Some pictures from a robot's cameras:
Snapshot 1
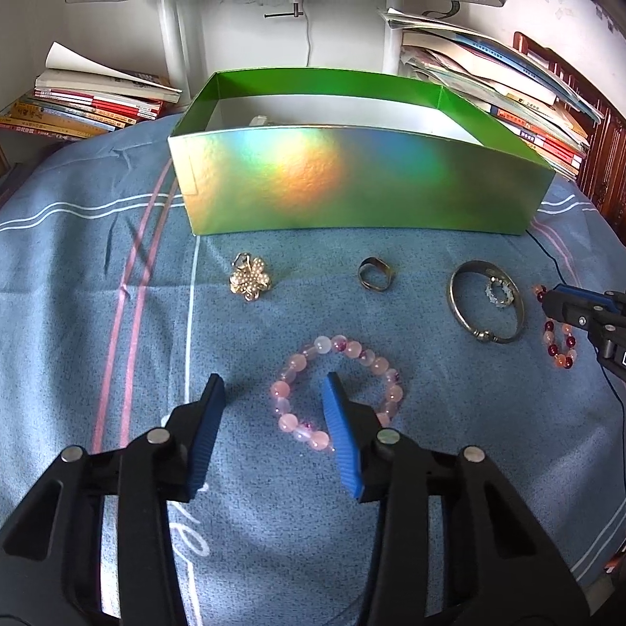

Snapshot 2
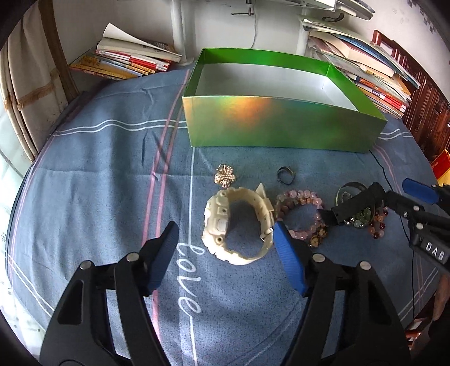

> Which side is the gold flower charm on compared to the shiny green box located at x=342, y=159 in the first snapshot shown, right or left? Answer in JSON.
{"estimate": "left"}
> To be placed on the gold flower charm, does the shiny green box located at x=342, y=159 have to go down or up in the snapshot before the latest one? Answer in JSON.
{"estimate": "down"}
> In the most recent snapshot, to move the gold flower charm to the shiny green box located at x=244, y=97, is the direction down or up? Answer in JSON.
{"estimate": "up"}
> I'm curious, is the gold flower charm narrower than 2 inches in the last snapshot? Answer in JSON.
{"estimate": true}
